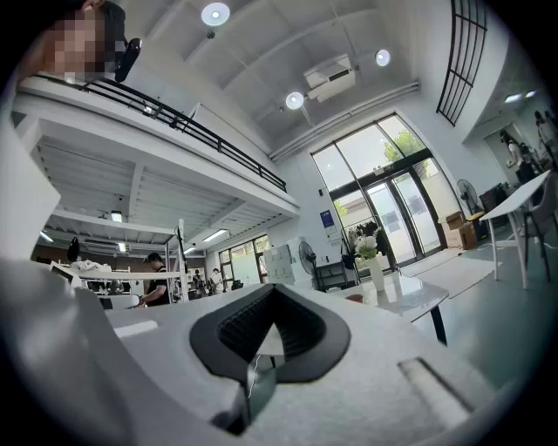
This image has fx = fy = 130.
- point column 204, row 217 vs point column 169, row 280 nearer: Point column 169, row 280.
- distant one of point column 269, row 211, point column 194, row 272: Point column 194, row 272.
- point column 214, row 104 camera range: 2.62m.
- camera-to-point column 181, row 128 distance: 1.77m.
- spatial distance point column 214, row 104 to point column 204, row 217: 3.08m.
- Euclidean distance point column 220, row 216 to point column 169, row 280: 2.03m.
- point column 220, row 216 depth value: 3.16m.
- point column 269, row 211 → point column 194, row 272 length: 4.73m.
